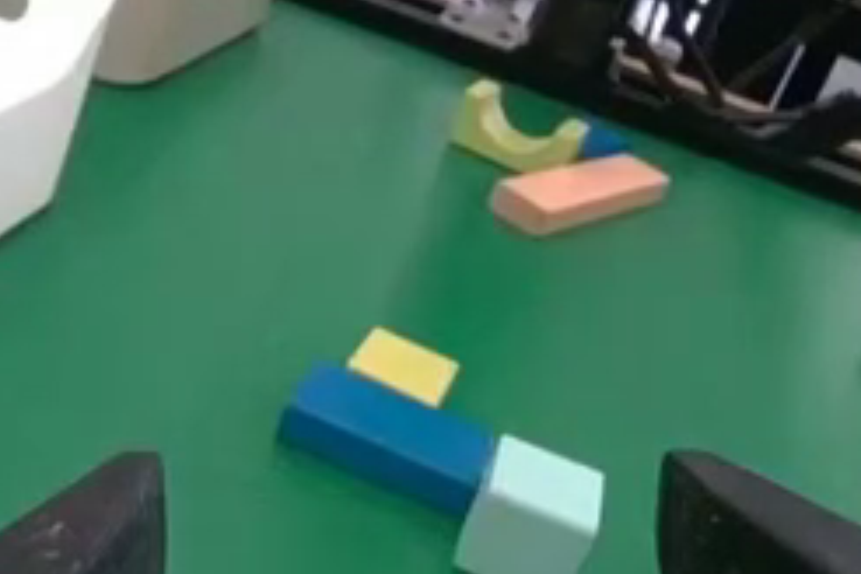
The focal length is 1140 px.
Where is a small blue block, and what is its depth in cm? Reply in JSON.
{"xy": [355, 421], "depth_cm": 33.1}
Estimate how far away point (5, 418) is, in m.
0.310
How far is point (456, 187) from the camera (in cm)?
53.6
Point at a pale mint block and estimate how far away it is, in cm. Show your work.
Pixel: (533, 516)
Endpoints: (477, 499), (591, 546)
Apparent size = sqrt((591 - 477)^2 + (546 - 499)^2) = 123 px
Physical size ≈ 3.1 cm
Depth = focal length * physical size / apparent size = 1140 * 3.1 / 123 = 28.7 cm
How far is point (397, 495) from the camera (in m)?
0.329
